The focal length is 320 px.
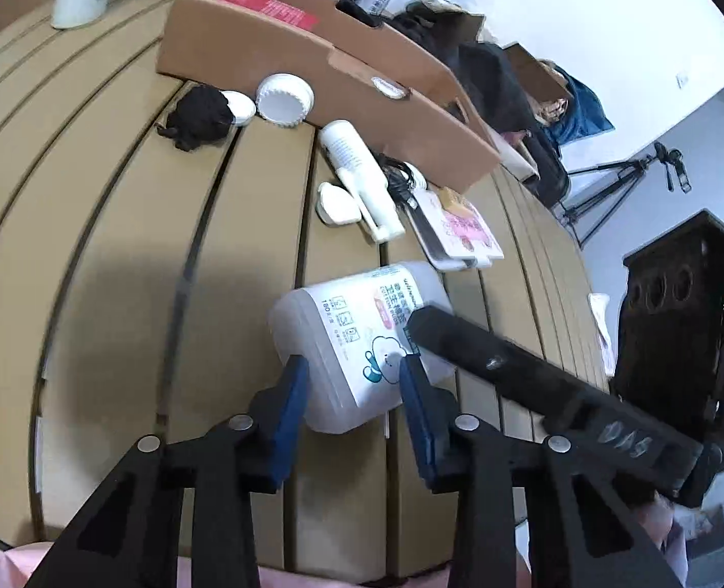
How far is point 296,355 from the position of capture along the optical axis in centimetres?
11.4

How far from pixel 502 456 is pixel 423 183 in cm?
23.0

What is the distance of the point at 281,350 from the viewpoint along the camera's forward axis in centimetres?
13.4

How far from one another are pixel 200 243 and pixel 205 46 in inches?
5.70

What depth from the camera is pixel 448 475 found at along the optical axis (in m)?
0.065

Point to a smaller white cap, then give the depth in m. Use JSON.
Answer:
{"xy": [241, 106], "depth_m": 0.175}

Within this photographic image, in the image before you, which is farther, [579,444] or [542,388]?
[542,388]

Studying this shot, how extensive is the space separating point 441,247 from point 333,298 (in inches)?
4.99

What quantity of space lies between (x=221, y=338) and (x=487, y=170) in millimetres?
269

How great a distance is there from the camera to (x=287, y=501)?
0.387ft

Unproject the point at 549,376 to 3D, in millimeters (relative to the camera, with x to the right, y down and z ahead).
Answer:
(66, 30, 95)

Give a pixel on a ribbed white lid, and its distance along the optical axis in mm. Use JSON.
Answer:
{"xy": [284, 100], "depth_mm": 182}

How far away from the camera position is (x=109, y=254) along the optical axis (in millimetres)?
110

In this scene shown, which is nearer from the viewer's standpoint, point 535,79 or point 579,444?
point 579,444

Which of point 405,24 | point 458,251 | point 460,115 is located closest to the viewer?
point 458,251

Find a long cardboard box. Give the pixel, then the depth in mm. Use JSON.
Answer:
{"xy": [303, 54], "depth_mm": 164}

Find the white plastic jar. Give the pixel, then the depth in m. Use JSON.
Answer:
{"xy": [360, 345], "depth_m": 0.124}

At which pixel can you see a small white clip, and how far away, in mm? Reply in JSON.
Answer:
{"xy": [337, 205], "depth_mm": 188}

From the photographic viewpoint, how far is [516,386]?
4.01 inches

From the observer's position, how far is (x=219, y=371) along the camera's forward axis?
0.411 feet

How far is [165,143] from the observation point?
0.477 ft

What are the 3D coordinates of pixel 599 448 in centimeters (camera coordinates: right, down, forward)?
(6.4, 4.2, 5.9)

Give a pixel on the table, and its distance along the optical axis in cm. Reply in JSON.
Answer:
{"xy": [99, 263], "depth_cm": 10.6}
